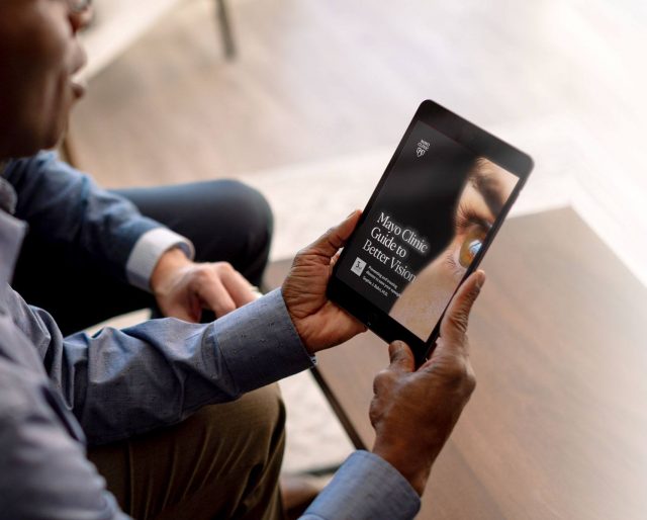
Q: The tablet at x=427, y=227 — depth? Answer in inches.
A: Roughly 52.6 inches.
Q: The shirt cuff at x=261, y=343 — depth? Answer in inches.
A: Roughly 52.1 inches.
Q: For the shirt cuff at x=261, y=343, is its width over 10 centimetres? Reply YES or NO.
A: NO.
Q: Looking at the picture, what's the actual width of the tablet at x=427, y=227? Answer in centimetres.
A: 11.7 centimetres, roughly.
